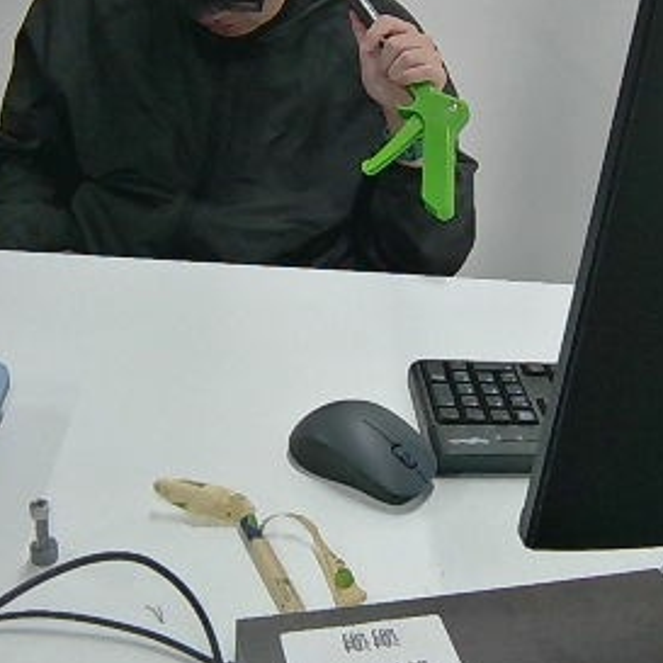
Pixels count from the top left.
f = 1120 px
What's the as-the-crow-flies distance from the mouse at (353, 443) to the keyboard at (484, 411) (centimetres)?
11.8cm
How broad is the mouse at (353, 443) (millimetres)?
60mm
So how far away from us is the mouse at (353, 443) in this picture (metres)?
0.756m
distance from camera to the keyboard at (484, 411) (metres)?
0.827m
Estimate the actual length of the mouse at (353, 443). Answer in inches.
4.0in
